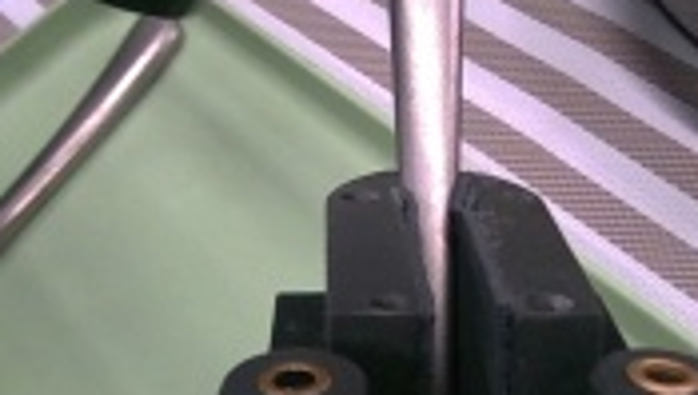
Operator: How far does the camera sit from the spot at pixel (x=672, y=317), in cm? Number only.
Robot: 19.8
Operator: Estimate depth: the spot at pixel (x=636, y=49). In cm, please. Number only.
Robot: 24.3
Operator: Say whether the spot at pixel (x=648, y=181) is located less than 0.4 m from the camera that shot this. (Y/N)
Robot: Y
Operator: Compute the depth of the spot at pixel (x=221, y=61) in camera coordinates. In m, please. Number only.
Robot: 0.275
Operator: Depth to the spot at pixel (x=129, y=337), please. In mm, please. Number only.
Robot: 227
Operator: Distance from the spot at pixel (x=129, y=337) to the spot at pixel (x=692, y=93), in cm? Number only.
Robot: 16.2
